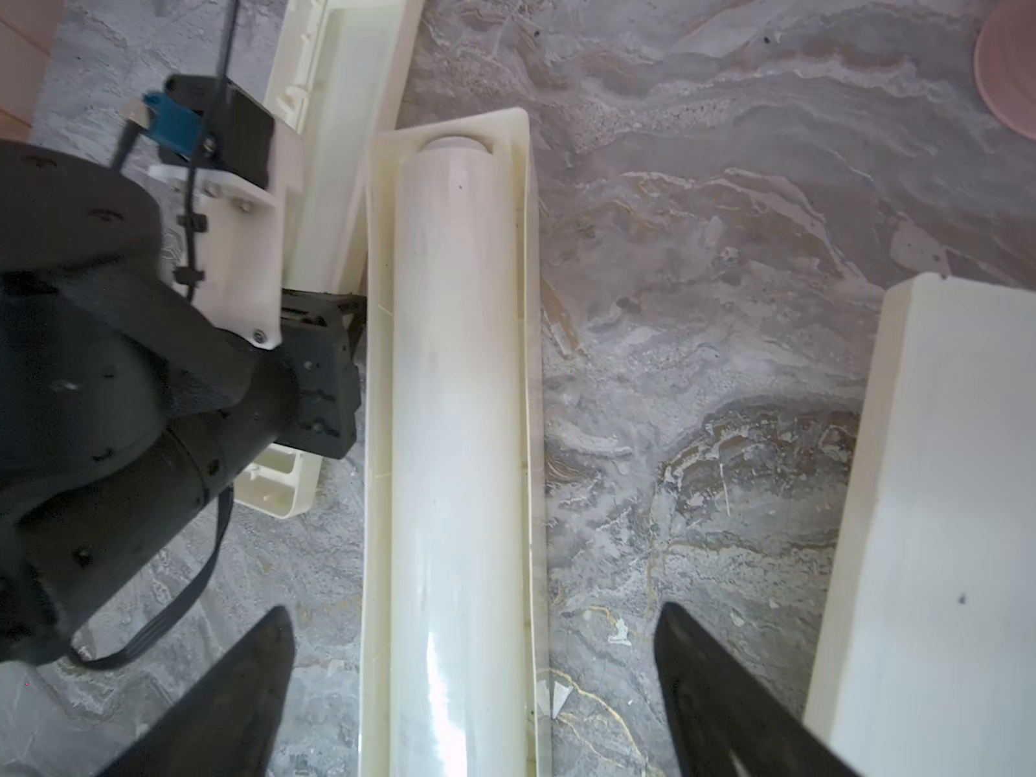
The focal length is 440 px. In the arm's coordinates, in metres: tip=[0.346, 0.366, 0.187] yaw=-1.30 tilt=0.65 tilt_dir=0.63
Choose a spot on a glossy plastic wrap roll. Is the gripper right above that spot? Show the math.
Glossy plastic wrap roll: at (460, 405)
Where the gripper would land: (555, 516)
Gap right in the picture ≈ -0.034 m
Gap up in the picture ≈ 0.055 m
Picture right, in the arm's axes = (cos(yaw), sin(yaw)) = (cos(-1.30), sin(-1.30)) = (0.267, -0.964)
Picture up, in the arm's axes = (-sin(yaw), cos(yaw)) = (0.964, 0.267)
Move = gap right * picture right + gap up * picture up = -0.034 * (0.267, -0.964) + 0.055 * (0.964, 0.267) = (0.044, 0.047) m
New position = tip + move = (0.346, 0.366) + (0.044, 0.047) = (0.390, 0.413) m
Length of the move = sqrt(0.044^2 + 0.047^2) = 0.064 m
Lined up (within 0.02 m)? 0.064 >= 0.02, so no
